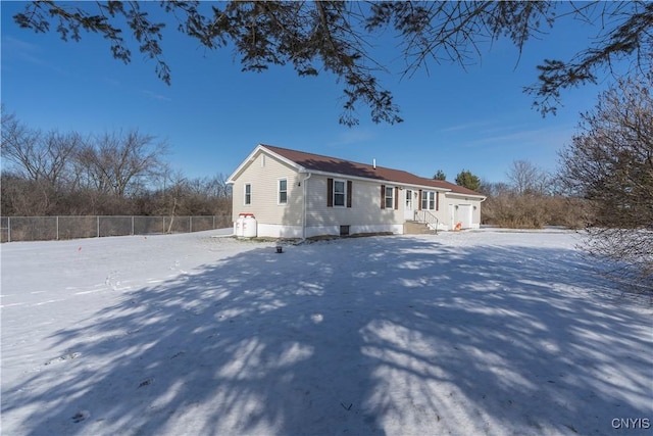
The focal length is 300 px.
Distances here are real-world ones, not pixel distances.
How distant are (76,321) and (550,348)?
234 inches

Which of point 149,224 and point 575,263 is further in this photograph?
point 149,224

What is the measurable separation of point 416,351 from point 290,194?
1208 centimetres

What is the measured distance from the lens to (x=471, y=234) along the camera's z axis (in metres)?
18.7

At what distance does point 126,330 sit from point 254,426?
8.89 feet

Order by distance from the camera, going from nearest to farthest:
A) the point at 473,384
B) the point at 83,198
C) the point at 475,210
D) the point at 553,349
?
the point at 473,384 < the point at 553,349 < the point at 83,198 < the point at 475,210

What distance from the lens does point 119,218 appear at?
18203 millimetres

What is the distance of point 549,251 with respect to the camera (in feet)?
34.9

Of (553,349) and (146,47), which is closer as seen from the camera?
(553,349)

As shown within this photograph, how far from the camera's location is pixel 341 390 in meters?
2.52

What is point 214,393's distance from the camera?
8.20ft

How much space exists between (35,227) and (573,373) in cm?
2061

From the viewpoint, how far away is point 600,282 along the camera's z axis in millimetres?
6062

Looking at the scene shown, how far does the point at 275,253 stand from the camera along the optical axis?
10.4 m

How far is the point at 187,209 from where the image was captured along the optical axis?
2469 cm

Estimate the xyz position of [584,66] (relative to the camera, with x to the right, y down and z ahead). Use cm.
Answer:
(363, -213, 424)

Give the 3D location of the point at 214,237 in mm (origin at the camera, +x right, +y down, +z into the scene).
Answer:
(-6305, 1094, 17000)

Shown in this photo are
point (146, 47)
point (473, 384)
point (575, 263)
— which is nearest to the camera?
point (473, 384)

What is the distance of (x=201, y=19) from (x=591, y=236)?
7038 millimetres

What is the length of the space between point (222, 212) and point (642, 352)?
27984mm

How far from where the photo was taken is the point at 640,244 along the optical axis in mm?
4770

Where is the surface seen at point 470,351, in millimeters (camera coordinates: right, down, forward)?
(1481, 1371, 3090)
